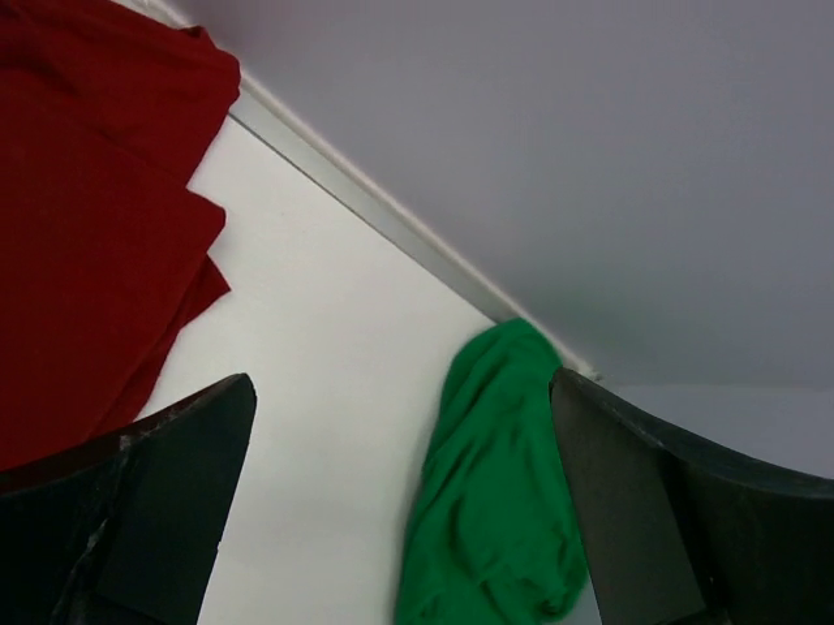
Question: How should I move, left or right, to get my gripper in line with the red cloth at (117,100)?
Answer: left

Question: How far forward is the red cloth at (117,100), measured from the fingertips along where the gripper points? Give it in millimetres.
Answer: 191 mm

